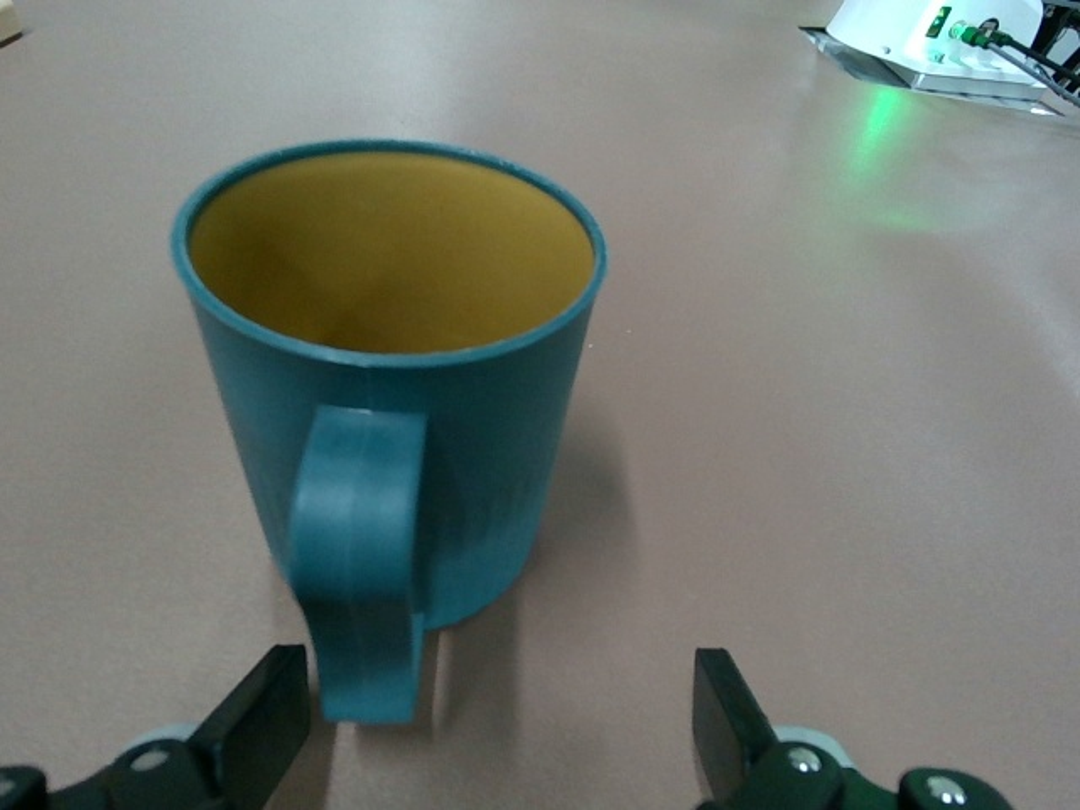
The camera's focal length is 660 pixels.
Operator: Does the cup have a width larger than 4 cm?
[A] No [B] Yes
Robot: B
